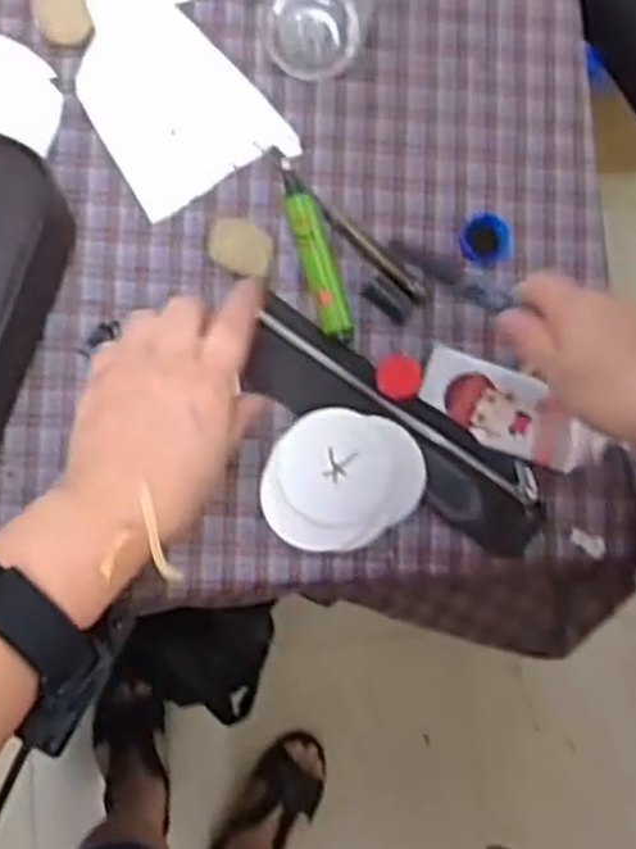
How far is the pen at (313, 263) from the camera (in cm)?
60.3
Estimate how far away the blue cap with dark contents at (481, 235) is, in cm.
62.1
